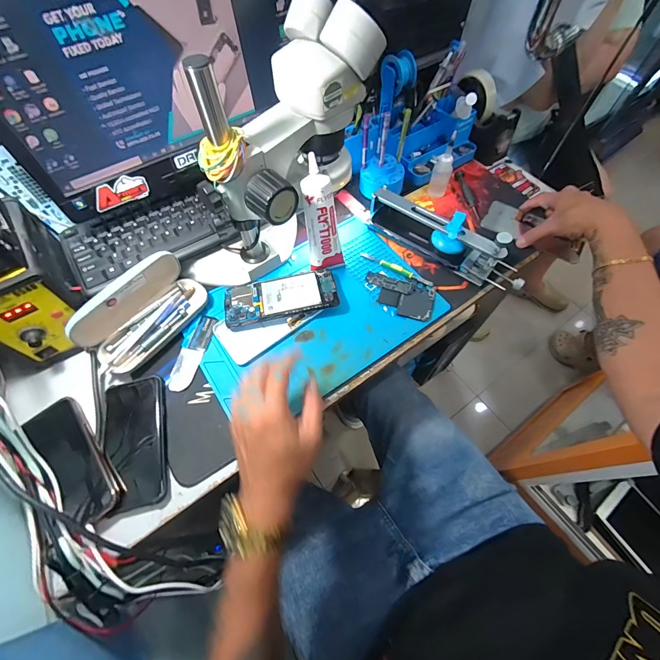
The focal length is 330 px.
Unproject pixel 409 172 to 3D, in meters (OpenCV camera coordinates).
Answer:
(0.142, -0.281, 0.589)

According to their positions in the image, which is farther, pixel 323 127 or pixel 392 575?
pixel 392 575

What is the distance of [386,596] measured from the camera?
1.462 ft

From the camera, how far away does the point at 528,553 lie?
0.392 m

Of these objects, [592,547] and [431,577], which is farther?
[592,547]

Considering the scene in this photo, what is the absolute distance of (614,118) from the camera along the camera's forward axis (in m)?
1.329

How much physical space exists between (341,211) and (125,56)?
345 mm

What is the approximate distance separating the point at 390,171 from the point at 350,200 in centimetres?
8.1

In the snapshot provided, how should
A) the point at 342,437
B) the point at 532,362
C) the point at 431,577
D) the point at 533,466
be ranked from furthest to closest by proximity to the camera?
1. the point at 532,362
2. the point at 342,437
3. the point at 533,466
4. the point at 431,577

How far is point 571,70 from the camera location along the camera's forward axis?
2.140 feet

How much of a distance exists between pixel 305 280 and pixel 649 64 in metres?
1.998

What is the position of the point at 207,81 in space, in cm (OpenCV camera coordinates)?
(-11.2, -22.6, 30.2)

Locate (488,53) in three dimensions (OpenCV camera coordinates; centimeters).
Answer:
(30.0, -52.2, 62.3)

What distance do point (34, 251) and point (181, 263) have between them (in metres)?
0.159

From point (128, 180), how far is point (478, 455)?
653 millimetres

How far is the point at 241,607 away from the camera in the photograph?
0.953 ft

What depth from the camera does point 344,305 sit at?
486mm

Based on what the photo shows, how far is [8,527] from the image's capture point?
0.352 meters

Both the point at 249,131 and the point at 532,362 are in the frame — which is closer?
the point at 249,131

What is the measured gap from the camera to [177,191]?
20.16 inches

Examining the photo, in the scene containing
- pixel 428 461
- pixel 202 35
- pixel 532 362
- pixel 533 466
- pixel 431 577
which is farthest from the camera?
pixel 532 362

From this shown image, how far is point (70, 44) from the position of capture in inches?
12.86

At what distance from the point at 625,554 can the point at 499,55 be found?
0.977 m
